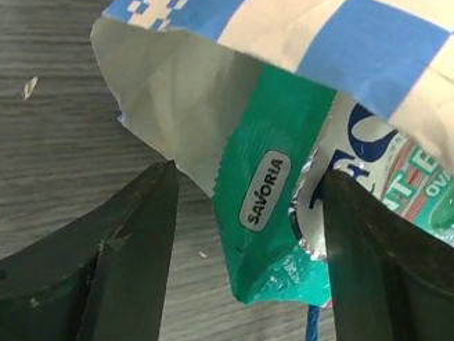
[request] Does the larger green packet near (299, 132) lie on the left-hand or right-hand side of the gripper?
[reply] Right.
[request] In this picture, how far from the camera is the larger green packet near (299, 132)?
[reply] About 130 millimeters.
